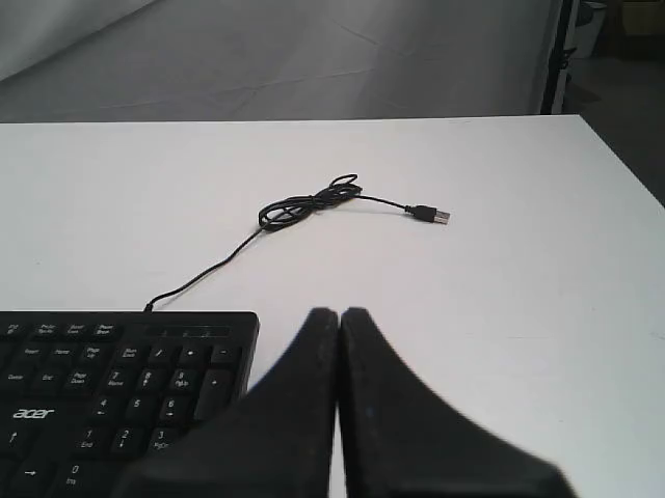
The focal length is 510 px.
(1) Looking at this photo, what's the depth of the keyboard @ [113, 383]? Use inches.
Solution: About 11.8in from the camera.
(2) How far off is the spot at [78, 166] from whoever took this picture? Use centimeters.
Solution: Roughly 58.0cm from the viewpoint.
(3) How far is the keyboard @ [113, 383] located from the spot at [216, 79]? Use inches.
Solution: About 37.3in.
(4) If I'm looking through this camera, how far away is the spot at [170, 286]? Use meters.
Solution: 0.405m.
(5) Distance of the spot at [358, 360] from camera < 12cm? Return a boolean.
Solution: True
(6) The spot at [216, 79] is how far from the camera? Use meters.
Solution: I'd say 1.137m.
